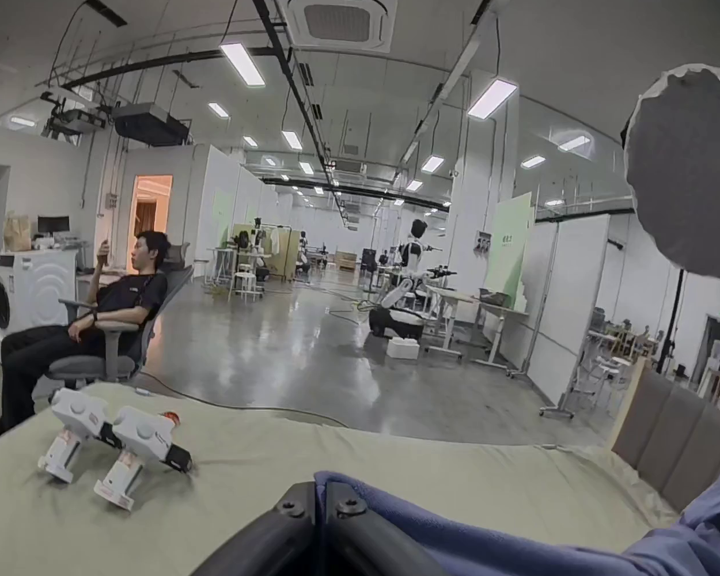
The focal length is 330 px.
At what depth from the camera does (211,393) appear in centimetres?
191.6

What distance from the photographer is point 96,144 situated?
16.957 ft

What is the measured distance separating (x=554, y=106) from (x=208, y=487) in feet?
25.366

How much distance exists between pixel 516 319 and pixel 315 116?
609.5 cm

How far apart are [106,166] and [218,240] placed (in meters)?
3.143

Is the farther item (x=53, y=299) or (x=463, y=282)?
(x=463, y=282)

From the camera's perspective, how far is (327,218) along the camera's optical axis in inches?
281.82

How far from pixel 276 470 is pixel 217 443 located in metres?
0.185

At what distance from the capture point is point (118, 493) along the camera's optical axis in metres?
0.405

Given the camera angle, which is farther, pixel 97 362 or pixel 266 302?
pixel 266 302

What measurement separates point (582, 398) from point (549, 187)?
535.7 centimetres

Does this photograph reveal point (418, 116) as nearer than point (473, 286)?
No

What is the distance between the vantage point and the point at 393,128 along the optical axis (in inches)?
282.57

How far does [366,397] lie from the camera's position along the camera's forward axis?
2.295 m

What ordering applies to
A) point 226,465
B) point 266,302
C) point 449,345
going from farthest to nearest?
1. point 266,302
2. point 449,345
3. point 226,465

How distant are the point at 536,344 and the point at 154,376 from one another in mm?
3632

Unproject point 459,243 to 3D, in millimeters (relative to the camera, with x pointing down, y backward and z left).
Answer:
(-841, -5800, -1801)

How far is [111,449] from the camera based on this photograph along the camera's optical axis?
0.561 m

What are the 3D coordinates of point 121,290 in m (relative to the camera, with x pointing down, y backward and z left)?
(-0.033, -1.401, 1.227)

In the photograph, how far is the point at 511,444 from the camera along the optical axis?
73.64 inches

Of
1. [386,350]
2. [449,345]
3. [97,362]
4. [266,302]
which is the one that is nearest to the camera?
[97,362]

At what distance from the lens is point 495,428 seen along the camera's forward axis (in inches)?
81.69

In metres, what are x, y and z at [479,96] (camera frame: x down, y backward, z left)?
(-2.620, -3.830, -1.642)
